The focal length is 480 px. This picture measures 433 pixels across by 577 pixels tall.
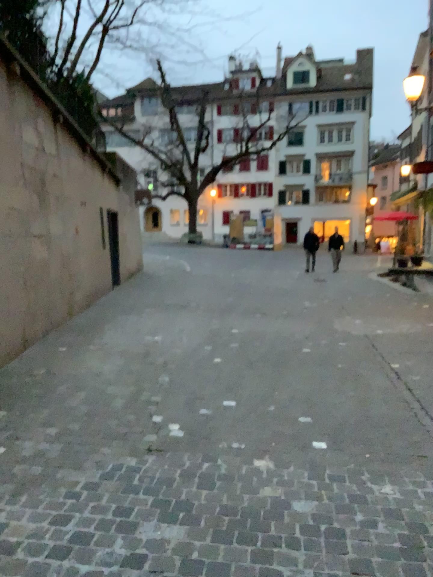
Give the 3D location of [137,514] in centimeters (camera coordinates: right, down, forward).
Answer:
(-37, 111, 230)

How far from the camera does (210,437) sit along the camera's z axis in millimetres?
3162

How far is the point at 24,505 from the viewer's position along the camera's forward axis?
2344mm

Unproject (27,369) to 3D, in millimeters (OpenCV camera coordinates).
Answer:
(-1741, 808, 4453)

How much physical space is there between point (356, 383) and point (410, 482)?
171 centimetres

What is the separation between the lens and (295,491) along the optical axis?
253cm

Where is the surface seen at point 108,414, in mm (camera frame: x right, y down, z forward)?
(-769, 951, 3457)

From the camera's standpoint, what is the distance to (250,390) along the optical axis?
4113 millimetres

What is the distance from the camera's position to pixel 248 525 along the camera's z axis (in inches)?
88.3

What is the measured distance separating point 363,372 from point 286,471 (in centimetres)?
219

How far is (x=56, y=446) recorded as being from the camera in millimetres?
2959

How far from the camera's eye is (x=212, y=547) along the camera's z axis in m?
2.09

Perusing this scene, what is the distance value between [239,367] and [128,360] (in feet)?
3.62

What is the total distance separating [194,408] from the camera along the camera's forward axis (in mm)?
3662

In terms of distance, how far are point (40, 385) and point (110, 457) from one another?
148 cm

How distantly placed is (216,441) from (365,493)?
3.19 ft

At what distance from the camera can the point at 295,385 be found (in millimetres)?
4254
